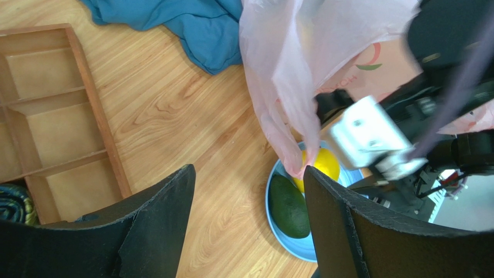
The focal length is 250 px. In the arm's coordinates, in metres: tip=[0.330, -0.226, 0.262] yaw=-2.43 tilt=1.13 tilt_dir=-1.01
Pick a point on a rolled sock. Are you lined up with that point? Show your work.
Rolled sock: at (12, 202)
Going straight down, the gripper lands at: (200, 190)
Gap right in the image ≈ -0.203 m
Gap up in the image ≈ -0.020 m
Image right, in the arm's axes = (cos(yaw), sin(yaw)) = (cos(-2.43), sin(-2.43)) = (-0.757, -0.653)
Image up, in the arm's axes = (-sin(yaw), cos(yaw)) = (0.653, -0.757)
Move = gap right · image right + gap up · image up = -0.203 · (-0.757, -0.653) + (-0.020) · (0.653, -0.757) = (0.141, 0.148) m
Goal = tip + move = (0.330, -0.226) + (0.141, 0.148) = (0.471, -0.078) m
Length of the move = √(0.141² + 0.148²) = 0.204 m
Lined up (within 0.02 m)? 0.204 ≥ 0.02, so no
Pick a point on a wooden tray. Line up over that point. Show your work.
Wooden tray: at (98, 115)
Going straight down, the gripper lands at: (200, 190)
Gap right in the image ≈ -0.137 m
Gap up in the image ≈ 0.086 m
Image right, in the arm's axes = (cos(yaw), sin(yaw)) = (cos(-2.43), sin(-2.43)) = (-0.757, -0.653)
Image up, in the arm's axes = (-sin(yaw), cos(yaw)) = (0.653, -0.757)
Move = gap right · image right + gap up · image up = -0.137 · (-0.757, -0.653) + 0.086 · (0.653, -0.757) = (0.160, 0.024) m
Goal = tip + move = (0.330, -0.226) + (0.160, 0.024) = (0.490, -0.202) m
Length of the move = √(0.160² + 0.024²) = 0.162 m
Lined up to begin with (within 0.02 m)? 0.162 ≥ 0.02, so no
